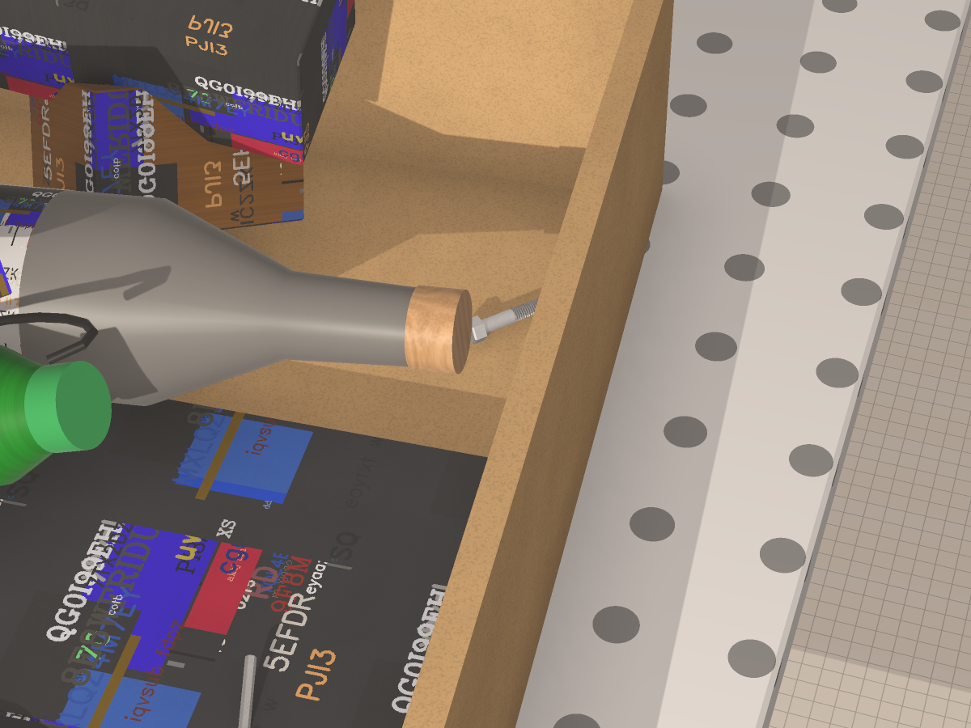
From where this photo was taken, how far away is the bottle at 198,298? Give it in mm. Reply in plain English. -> From the viewpoint of this photo, the bottle at 198,298 is 749mm away.
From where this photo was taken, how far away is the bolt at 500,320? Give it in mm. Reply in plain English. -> From the viewpoint of this photo, the bolt at 500,320 is 856mm away.
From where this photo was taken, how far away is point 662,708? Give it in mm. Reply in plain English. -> From the viewpoint of this photo, point 662,708 is 733mm away.
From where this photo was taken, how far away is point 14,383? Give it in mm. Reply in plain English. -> From the viewpoint of this photo, point 14,383 is 715mm away.
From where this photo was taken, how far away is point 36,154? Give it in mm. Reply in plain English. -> From the viewpoint of this photo, point 36,154 is 866mm away.
